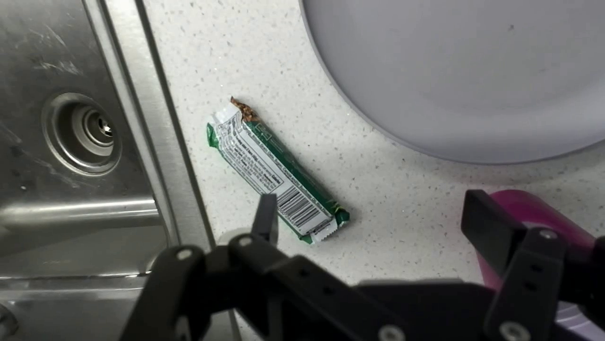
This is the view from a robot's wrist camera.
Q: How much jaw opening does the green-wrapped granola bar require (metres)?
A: 0.040 metres.
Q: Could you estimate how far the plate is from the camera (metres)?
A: 0.235 metres.
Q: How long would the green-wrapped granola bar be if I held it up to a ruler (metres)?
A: 0.135 metres.
